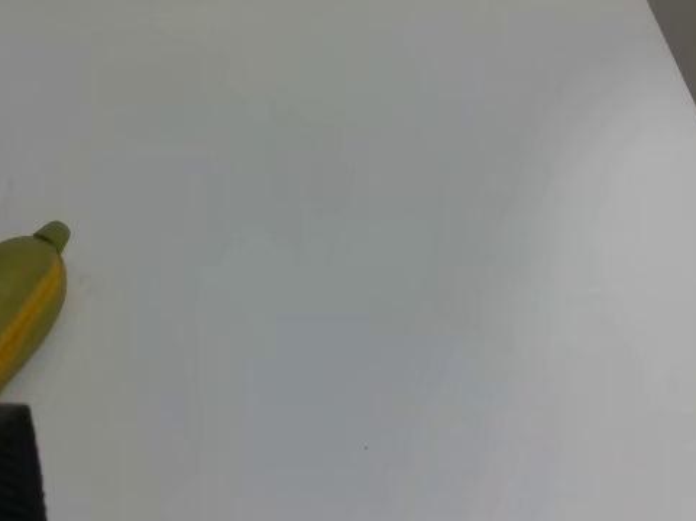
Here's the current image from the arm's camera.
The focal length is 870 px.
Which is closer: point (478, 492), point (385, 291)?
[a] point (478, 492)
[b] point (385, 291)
a

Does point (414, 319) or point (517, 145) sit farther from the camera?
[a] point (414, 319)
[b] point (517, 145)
b

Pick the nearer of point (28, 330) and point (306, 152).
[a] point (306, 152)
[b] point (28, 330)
b

